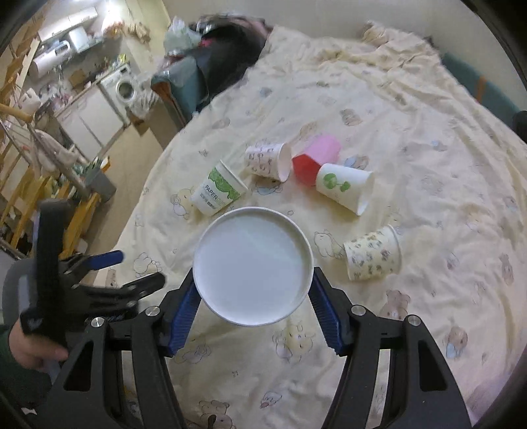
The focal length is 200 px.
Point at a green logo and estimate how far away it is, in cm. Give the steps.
Position in the image: (222, 185)
Opposite edges: (210, 172), (235, 199)
Size in pixels = √((235 − 210)² + (199 − 172)²) = 37 px
Physical size ≈ 6.1 cm
Depth = focal length × physical size / size in pixels = 200 × 6.1 / 37 = 33.0 cm
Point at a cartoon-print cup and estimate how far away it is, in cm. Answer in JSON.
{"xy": [374, 255], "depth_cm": 21.4}
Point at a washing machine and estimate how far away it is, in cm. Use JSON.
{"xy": [119, 87], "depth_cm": 180.0}
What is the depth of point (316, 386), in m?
0.180
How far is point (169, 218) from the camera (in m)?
0.364
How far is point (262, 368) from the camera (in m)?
0.206
